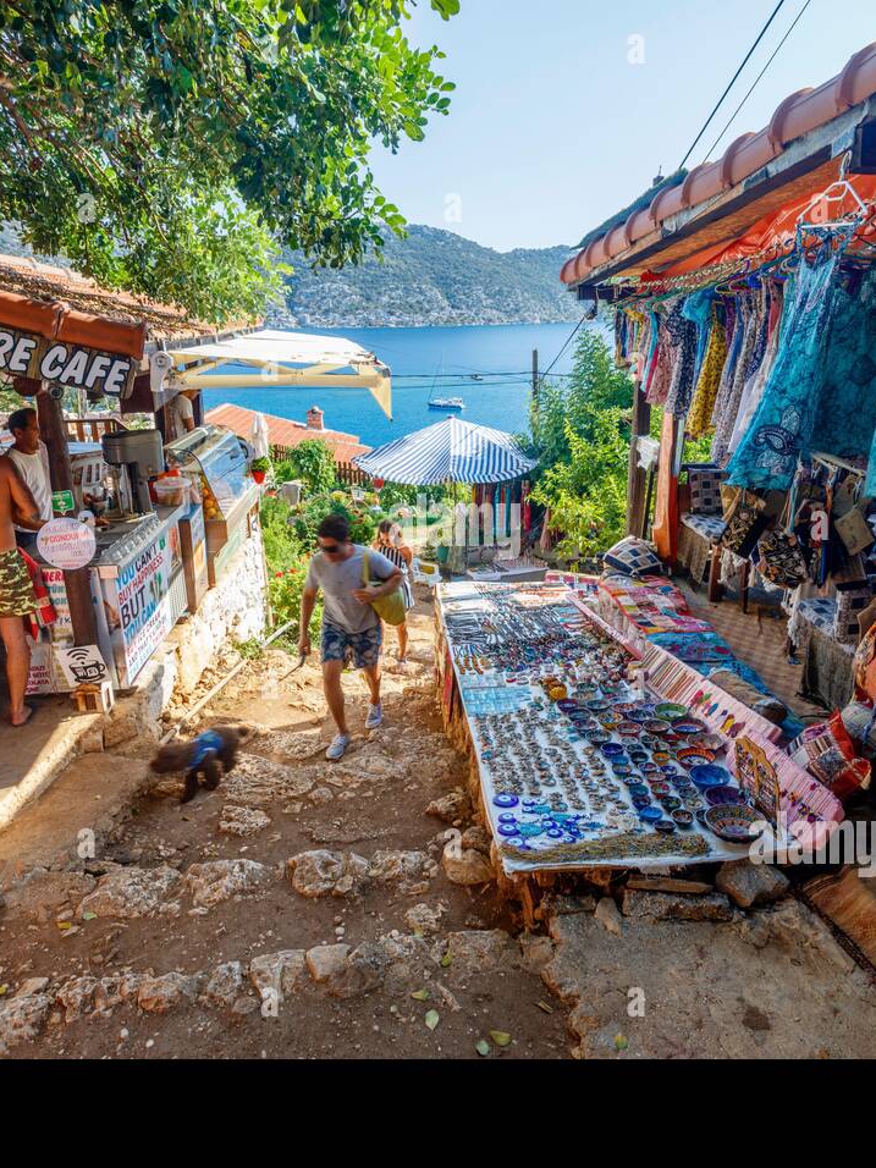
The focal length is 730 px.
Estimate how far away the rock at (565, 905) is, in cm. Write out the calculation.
Edge pixels: (540, 907), (596, 900)
Physical size ≈ 26.2 cm
Apparent size = √((596 - 540)² + (907 - 900)²) = 56 px
Distance = focal length · physical size / apparent size = 730 · 26.2 / 56 = 341.5 cm
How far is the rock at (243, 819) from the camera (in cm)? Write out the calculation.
Edge pixels: (220, 813), (270, 824)
Physical size ≈ 33.1 cm
Apparent size = √((270 - 220)² + (824 - 813)²) = 51 px
Distance = focal length · physical size / apparent size = 730 · 33.1 / 51 = 473.8 cm
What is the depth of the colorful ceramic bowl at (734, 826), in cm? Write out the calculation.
Edge pixels: (704, 822), (764, 822)
Physical size ≈ 29.3 cm
Apparent size = 764 - 704 = 60 px
Distance = focal length · physical size / apparent size = 730 · 29.3 / 60 = 356.5 cm
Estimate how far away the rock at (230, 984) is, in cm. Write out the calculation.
Edge pixels: (200, 984), (251, 984)
Physical size ≈ 21.4 cm
Apparent size = 251 - 200 = 51 px
Distance = focal length · physical size / apparent size = 730 · 21.4 / 51 = 306.3 cm
